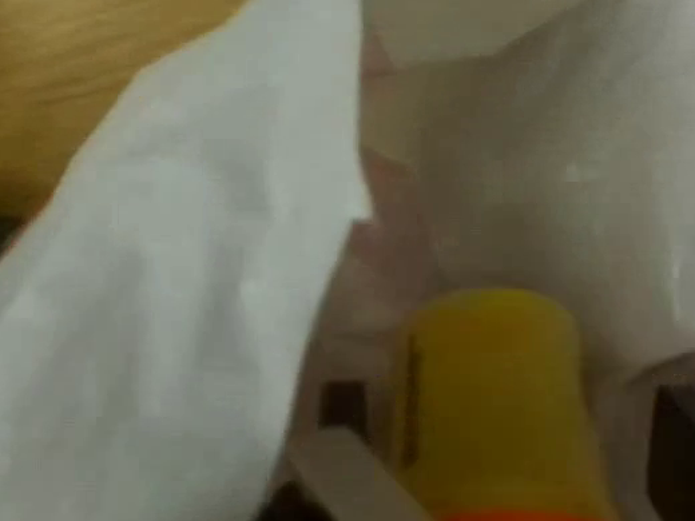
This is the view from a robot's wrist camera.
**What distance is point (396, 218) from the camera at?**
22.1cm

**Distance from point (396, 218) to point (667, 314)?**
6.2cm

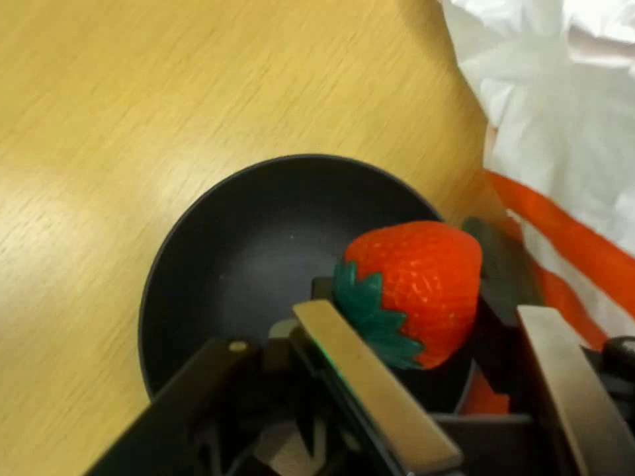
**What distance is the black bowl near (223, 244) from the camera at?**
28.1cm

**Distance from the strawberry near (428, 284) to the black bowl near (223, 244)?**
16.6cm

